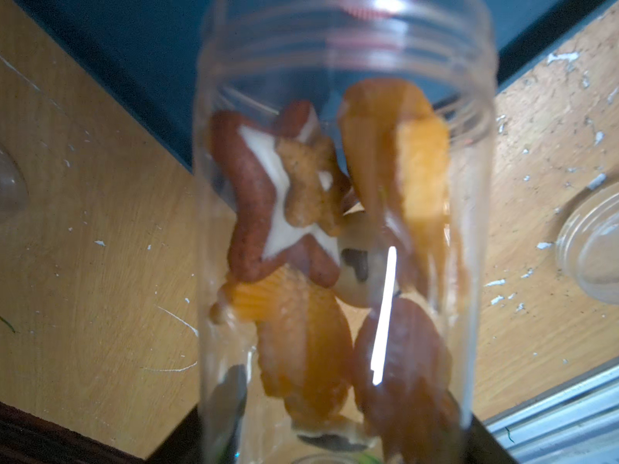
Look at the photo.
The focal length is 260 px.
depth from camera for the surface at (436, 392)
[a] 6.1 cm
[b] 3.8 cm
a

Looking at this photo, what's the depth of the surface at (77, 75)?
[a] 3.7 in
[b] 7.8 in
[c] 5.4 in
c

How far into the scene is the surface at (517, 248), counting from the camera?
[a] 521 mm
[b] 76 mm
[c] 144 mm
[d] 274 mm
c

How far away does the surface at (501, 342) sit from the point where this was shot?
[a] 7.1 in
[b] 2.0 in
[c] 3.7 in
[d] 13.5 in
a

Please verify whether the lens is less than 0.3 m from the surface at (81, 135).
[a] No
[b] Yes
b

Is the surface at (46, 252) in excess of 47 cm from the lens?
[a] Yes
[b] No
b

